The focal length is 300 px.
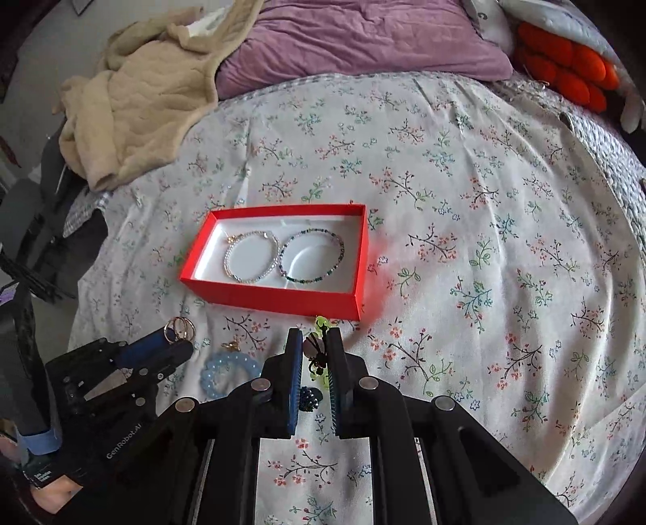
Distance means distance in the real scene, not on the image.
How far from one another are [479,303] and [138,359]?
0.30 m

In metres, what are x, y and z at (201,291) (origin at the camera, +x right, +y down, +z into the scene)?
(-0.121, 0.019, 0.248)

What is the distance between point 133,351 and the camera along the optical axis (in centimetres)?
15.0

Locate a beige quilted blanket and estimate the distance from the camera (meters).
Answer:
(141, 100), 0.484 meters

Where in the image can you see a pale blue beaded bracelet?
(230,369)

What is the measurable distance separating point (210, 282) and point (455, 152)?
0.36 metres

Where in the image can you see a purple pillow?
[355, 44]

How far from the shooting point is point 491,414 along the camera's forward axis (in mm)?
149

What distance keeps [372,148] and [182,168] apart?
0.37 m

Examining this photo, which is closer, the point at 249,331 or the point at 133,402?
the point at 133,402

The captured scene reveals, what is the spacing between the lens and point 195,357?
0.814 ft

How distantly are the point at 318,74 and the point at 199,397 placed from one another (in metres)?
0.65

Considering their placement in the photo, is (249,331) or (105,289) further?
(105,289)

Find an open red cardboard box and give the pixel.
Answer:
(282, 300)

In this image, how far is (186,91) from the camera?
46.0cm

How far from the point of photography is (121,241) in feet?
1.41

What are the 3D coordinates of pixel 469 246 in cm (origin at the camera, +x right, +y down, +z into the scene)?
(16.3, -2.9, 22.7)

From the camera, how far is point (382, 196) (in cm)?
28.4

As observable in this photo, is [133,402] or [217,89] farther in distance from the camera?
[217,89]

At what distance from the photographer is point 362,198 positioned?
0.29m

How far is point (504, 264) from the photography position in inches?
8.25

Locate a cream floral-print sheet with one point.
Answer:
(464, 194)
